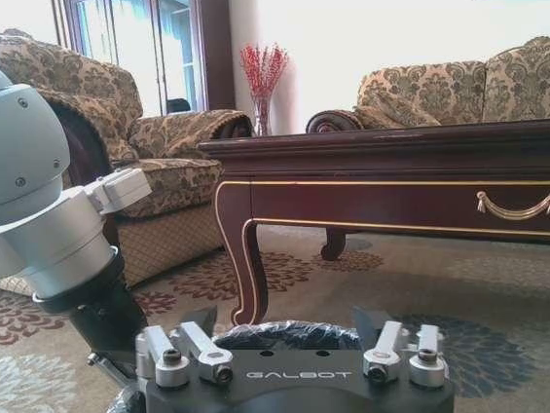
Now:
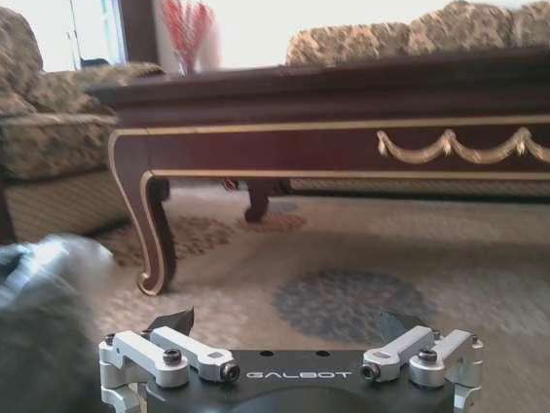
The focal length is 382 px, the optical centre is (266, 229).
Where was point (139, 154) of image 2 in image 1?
[242, 202]
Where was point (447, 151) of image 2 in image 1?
[549, 209]
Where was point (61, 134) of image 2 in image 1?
[165, 178]
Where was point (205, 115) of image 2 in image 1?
[307, 170]
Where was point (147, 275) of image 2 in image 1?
[240, 311]
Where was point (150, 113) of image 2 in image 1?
[255, 166]
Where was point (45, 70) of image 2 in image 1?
[143, 116]
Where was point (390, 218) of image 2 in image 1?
[471, 261]
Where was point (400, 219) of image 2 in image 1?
[482, 262]
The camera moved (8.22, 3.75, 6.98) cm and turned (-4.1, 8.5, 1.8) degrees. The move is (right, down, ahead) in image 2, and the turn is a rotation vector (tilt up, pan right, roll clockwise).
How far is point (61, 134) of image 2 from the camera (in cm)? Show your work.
Match in image 1: (165, 178)
Lens distortion: small
Without the rotation = (165, 178) rotated by (4.1, -8.5, -1.8) degrees = (98, 151)
Shift in x = 98 - 61 = 37 px
Pixels from centre = 98 - 266 = -168 px
Depth = (focal length · move right - pixels from centre · move ahead) / shift = (382 · 8.22 - (-168) · 6.98) / 37 = (3140.04 - (-1172.64)) / 37 = 4312.68 / 37 = 116.6 cm
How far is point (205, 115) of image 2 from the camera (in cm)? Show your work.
Match in image 1: (307, 170)
Lens distortion: small
Without the rotation = (307, 170) rotated by (4.1, -8.5, -1.8) degrees = (248, 142)
Shift in x = 248 - 205 = 43 px
Pixels from centre = 248 - 266 = -18 px
Depth = (focal length · move right - pixels from centre · move ahead) / shift = (382 · 8.22 - (-18) · 6.98) / 43 = (3140.04 - (-125.64)) / 43 = 3265.68 / 43 = 75.9 cm
